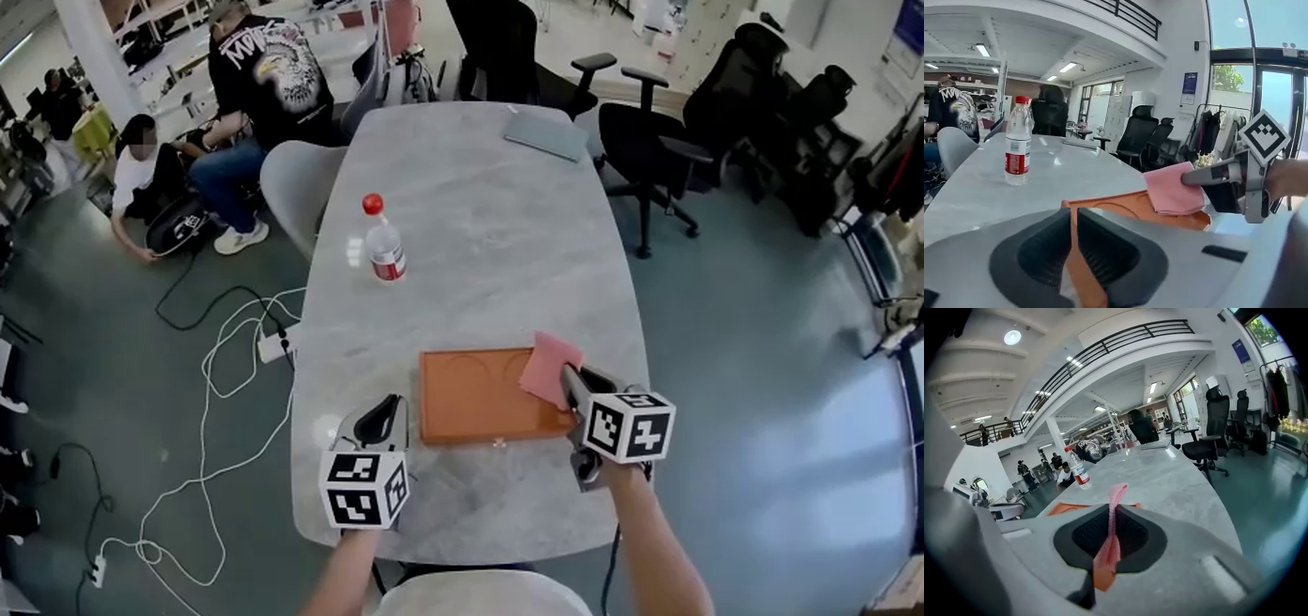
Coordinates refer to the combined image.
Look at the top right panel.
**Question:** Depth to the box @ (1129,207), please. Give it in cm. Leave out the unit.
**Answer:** 25

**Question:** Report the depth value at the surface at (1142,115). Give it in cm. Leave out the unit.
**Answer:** 174

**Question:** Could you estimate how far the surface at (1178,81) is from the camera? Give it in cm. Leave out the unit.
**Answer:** 292

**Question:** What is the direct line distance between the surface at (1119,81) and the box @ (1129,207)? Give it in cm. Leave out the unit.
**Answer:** 492

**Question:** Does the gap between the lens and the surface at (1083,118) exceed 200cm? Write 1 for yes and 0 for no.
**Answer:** 1

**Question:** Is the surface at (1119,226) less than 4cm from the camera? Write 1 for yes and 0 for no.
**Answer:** 0

